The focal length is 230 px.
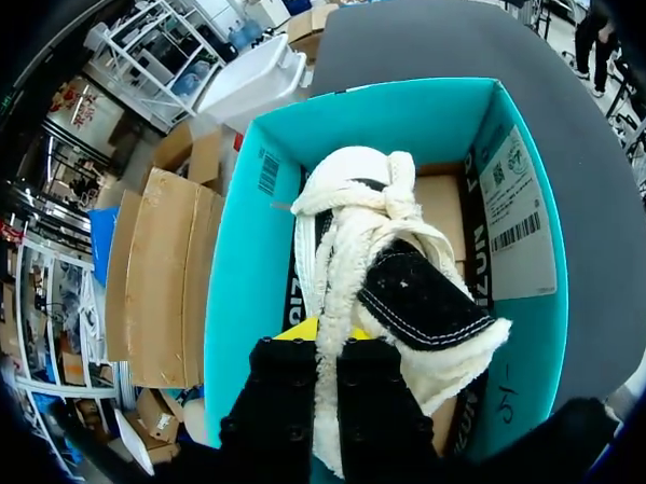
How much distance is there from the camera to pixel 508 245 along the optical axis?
0.122 meters

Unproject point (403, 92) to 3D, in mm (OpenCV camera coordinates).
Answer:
(61, -114, 139)

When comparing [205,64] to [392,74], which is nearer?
[392,74]

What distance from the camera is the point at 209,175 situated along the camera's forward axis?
3.924 feet

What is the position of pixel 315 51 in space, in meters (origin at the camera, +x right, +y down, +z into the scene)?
(-0.051, -1.142, 1.013)

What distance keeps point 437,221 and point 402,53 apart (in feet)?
1.243

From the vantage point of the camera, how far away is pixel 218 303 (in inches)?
5.82

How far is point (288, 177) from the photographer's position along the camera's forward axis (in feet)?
0.740

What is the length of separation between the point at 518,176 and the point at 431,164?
12.8 cm

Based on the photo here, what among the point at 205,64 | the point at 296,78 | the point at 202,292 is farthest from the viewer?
the point at 205,64

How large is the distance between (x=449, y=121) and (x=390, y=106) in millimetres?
56

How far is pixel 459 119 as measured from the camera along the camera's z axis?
0.491 feet

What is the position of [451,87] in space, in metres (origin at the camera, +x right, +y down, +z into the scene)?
(0.097, -0.116, 0.123)

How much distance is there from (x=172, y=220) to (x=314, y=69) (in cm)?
45.5

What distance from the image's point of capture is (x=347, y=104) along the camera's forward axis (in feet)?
0.521

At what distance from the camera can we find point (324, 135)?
19.8 cm

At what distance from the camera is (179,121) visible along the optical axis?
7.543 ft

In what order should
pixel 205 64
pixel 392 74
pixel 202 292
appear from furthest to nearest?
1. pixel 205 64
2. pixel 202 292
3. pixel 392 74

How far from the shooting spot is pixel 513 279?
111 millimetres

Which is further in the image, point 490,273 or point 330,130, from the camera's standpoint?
point 330,130

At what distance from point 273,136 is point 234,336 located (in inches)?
7.17

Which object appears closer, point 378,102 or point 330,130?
point 378,102

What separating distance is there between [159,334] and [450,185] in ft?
1.856
